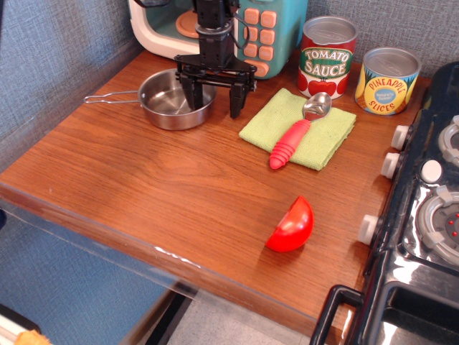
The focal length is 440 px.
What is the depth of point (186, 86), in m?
0.531
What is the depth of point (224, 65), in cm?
50.5
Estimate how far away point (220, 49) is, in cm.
48.8
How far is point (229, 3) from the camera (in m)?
0.457
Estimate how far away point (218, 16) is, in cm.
46.4
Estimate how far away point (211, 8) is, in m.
0.461
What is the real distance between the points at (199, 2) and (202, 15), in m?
0.014
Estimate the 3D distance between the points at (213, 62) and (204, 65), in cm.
1.3
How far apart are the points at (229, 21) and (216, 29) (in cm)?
3.1
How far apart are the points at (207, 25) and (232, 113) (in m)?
0.111
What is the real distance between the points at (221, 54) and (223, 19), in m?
0.039
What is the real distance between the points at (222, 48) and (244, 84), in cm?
4.9
